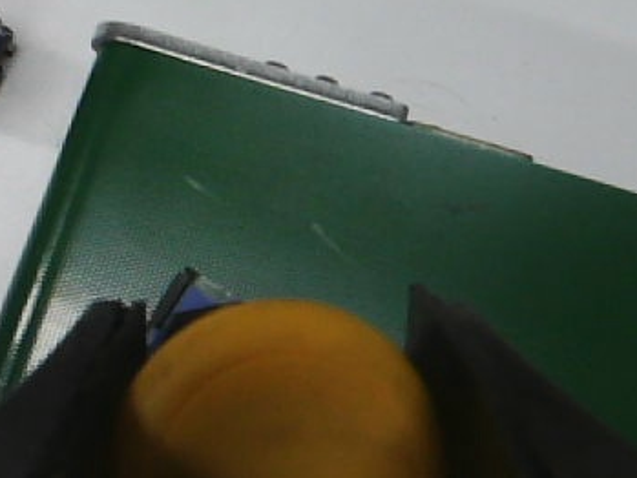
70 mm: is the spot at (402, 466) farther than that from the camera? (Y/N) Y
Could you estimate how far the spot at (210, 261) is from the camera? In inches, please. 8.2 in
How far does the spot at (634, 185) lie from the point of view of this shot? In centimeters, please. 30.1 cm
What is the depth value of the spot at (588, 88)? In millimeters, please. 305 mm
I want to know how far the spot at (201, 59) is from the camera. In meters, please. 0.215 m
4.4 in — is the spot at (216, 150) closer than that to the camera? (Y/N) N
